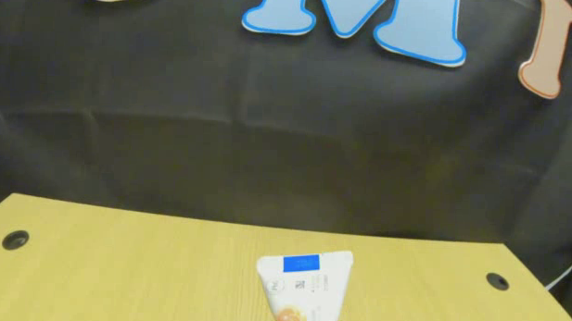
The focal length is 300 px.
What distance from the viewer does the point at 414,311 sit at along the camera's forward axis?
0.336 m

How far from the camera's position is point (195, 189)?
1.762 ft

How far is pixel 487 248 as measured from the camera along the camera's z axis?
0.545 m

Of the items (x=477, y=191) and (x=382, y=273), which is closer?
(x=382, y=273)

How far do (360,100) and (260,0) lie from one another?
27.0 centimetres

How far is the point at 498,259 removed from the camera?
50.1cm

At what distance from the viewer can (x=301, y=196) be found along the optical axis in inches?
21.49

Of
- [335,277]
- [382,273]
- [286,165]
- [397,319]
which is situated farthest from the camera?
[286,165]

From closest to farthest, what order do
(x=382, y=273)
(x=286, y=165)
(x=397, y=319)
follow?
(x=397, y=319)
(x=382, y=273)
(x=286, y=165)

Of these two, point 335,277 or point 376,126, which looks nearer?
point 335,277

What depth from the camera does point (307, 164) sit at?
52.8 centimetres

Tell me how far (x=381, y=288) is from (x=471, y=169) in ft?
1.132

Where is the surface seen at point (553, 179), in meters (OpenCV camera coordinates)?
(0.671, 0.019, 0.513)

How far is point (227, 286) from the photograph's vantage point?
1.150 feet

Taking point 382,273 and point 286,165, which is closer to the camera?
point 382,273

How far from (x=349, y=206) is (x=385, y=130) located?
0.180 metres

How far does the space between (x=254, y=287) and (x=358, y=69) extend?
16.71 inches

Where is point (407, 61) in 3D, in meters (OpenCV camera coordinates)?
(0.209, -0.209, 0.468)

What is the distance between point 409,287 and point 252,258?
9.97 inches

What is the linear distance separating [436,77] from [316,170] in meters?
0.301

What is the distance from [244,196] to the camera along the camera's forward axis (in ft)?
1.785

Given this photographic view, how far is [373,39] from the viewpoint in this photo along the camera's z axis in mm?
459

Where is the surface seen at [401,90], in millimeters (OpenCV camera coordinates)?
(202, -149, 485)
